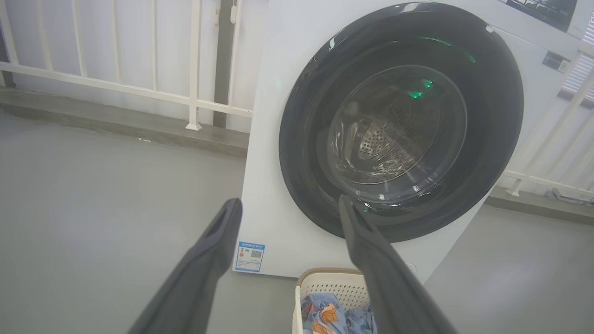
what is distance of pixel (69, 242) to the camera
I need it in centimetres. Close to 60.2cm.
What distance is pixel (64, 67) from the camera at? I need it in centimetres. Maybe 108.2cm.
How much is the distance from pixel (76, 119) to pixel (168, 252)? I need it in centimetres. That's roughly 96.4cm.
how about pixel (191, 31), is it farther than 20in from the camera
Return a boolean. true
